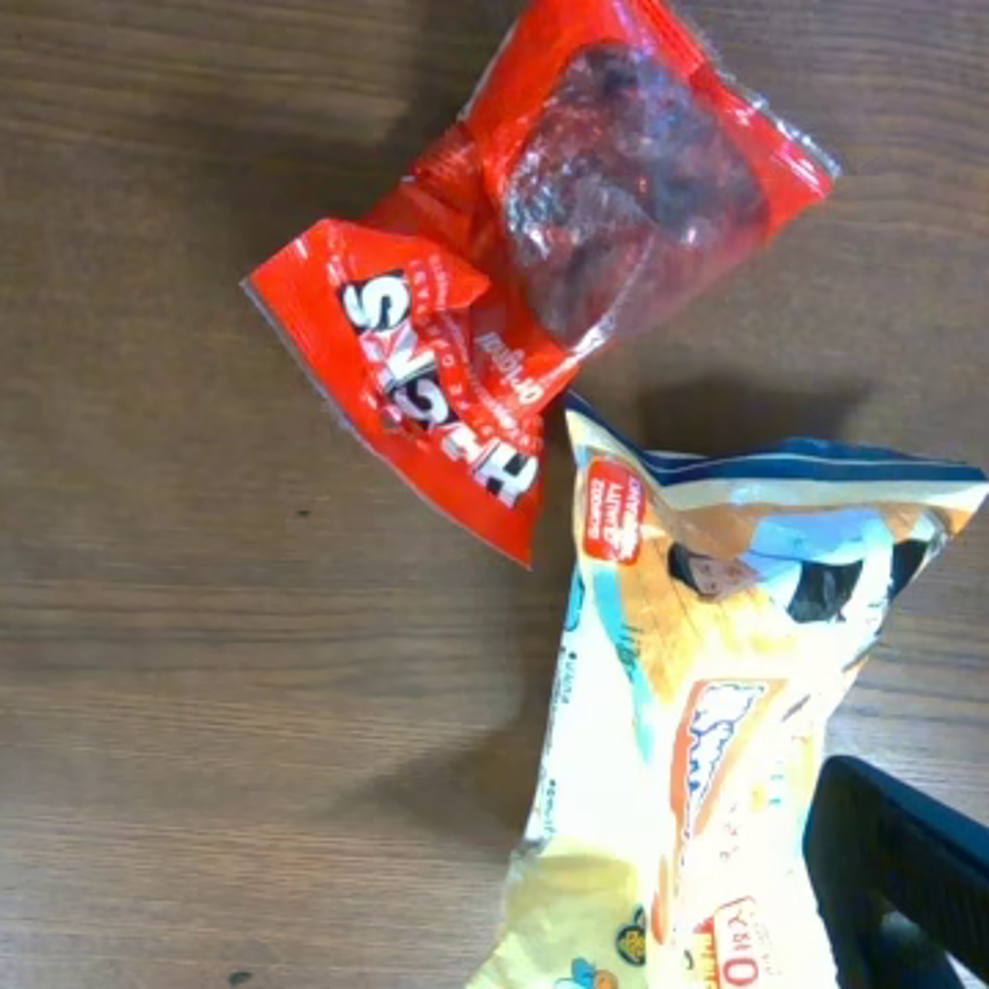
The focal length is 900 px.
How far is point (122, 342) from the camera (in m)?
0.283
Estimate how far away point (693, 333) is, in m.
0.289
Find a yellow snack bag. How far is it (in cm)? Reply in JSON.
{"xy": [748, 553], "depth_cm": 24.6}
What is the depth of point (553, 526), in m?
0.298
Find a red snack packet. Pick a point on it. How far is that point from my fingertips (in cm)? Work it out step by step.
Where the fingertips would meet: pixel (368, 813), depth ≈ 9.5 cm
Red snack packet: pixel (614, 177), depth ≈ 24.2 cm
Forward = object depth - fingertip depth = 24.2 - 9.5 = 14.7 cm
Right of the fingertips ≈ 6.5 cm
Down from the fingertips ≈ -12.1 cm
Total distance = √(forward² + right² + down²) = √(14.7² + 6.5² + (-12.1)²) = 20.1 cm
